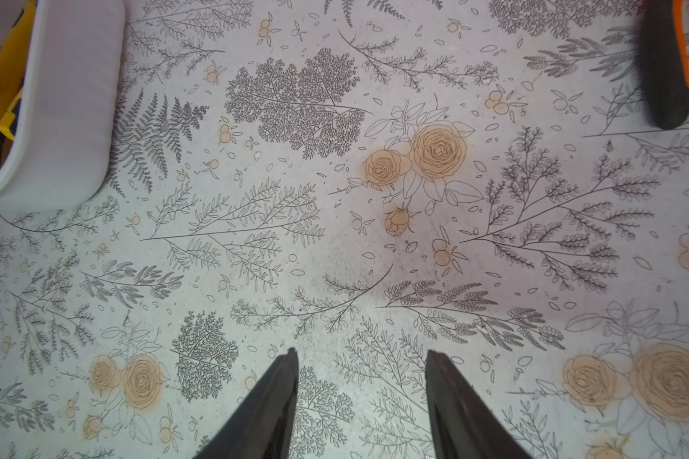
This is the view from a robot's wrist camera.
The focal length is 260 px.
Operator: Toward the white storage box @ (79, 142): must the orange-handled pliers @ (663, 54) shift left or right in the frame?
Robot: left
Operator: Determine whether a 9.2 centimetres forward translation of the gripper moves the fingertips beyond the point level with the orange-handled pliers @ (663, 54). (Y/N)
Robot: N
Operator: Picture-wise, does getting the white storage box @ (79, 142) to the orange-handled pliers @ (663, 54) require moving it down or up?
Robot: up
